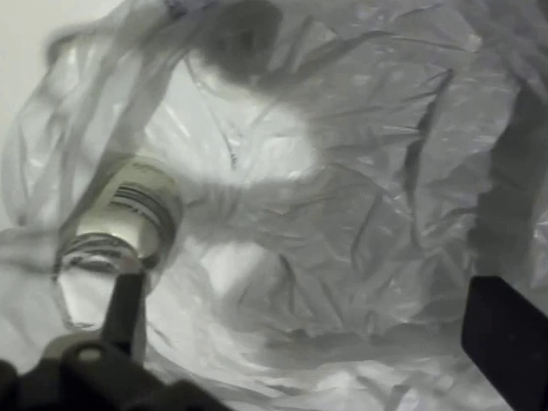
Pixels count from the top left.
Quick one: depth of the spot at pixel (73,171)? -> 8.5 inches
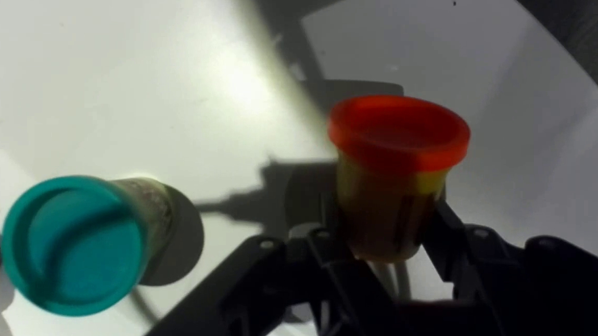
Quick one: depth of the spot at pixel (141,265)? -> 5.6 inches
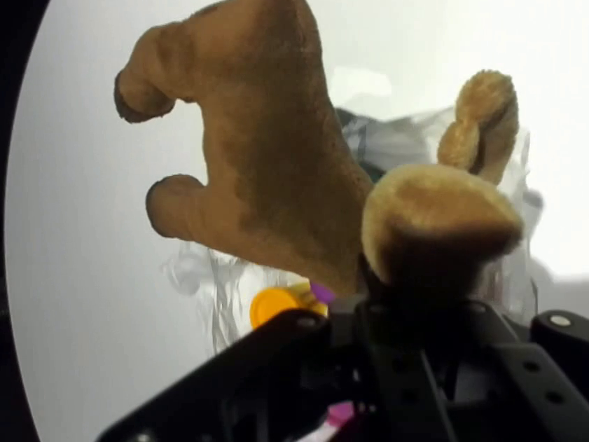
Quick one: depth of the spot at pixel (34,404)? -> 29.9 inches
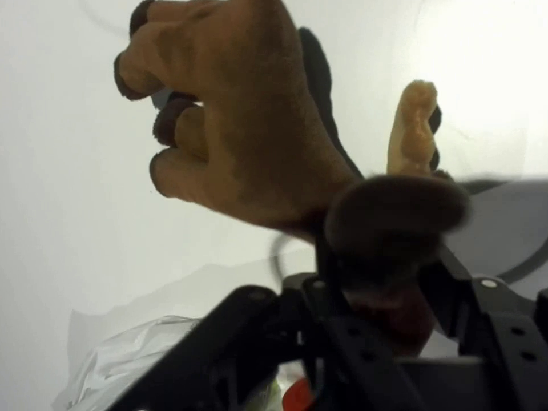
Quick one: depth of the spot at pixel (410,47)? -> 8.2 inches
